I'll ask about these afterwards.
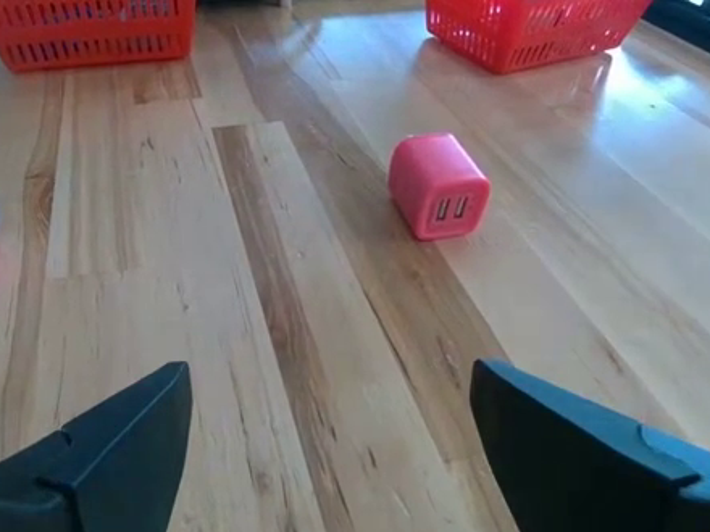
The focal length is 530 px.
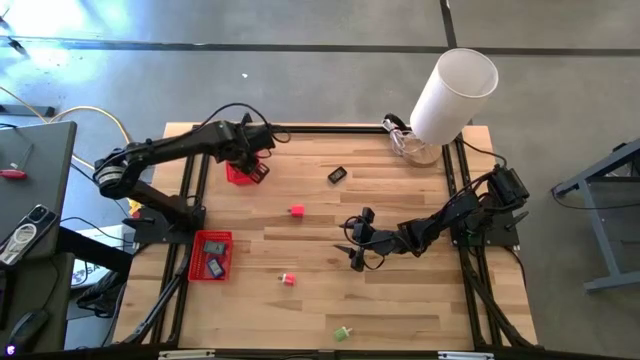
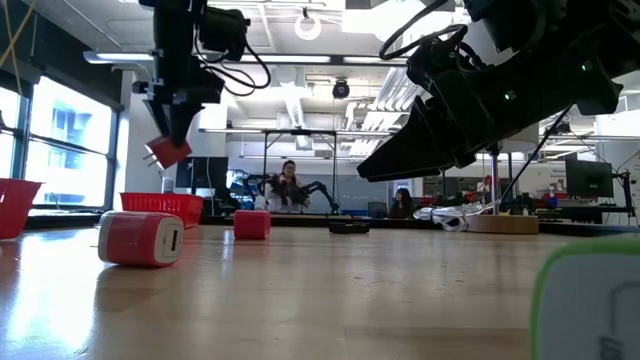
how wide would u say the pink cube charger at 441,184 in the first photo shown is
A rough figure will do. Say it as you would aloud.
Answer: four centimetres
